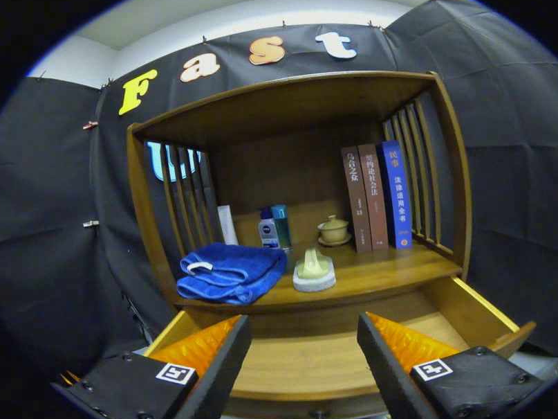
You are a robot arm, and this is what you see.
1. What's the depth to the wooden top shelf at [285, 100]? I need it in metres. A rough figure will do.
about 0.36m
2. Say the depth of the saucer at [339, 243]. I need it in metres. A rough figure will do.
about 0.56m
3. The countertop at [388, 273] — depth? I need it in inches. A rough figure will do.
about 14in
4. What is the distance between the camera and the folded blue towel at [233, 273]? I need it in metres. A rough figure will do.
about 0.38m
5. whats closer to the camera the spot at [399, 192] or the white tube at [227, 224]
the spot at [399, 192]
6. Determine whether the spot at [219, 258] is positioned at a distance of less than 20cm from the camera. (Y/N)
N
